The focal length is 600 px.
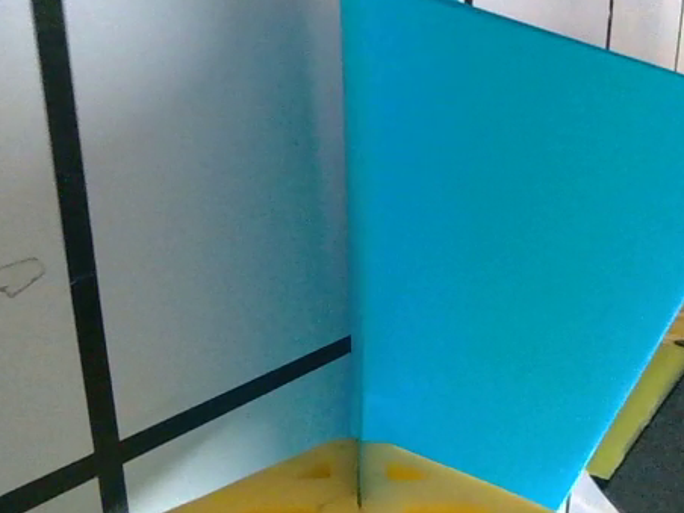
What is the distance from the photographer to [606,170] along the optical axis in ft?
0.314

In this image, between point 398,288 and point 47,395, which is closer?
point 47,395

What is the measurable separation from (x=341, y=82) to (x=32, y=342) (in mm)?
69

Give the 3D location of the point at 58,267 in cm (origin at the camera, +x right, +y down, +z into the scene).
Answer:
(-3.7, 0.1, 7.9)

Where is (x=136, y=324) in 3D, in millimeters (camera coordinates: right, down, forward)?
(-30, 10, 89)

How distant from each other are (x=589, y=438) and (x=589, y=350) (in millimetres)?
21

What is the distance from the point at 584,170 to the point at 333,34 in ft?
0.167

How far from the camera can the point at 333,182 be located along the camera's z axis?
116 mm

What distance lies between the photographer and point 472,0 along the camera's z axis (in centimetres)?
14.3

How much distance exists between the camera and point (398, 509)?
0.229ft

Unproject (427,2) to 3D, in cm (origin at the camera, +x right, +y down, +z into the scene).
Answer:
(1.3, -3.7, 8.8)

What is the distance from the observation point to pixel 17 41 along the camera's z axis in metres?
0.071

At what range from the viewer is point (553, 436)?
0.120 meters

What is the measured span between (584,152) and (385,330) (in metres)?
0.046

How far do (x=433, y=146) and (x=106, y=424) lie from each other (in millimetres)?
66

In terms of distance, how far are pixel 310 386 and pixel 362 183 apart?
0.045m

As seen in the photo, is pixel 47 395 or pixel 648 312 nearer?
pixel 47 395

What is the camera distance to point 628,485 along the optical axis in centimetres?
12.8

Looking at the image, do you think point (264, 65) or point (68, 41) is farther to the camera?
point (264, 65)

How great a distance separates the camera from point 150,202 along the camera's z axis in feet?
0.286

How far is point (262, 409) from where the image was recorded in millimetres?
112
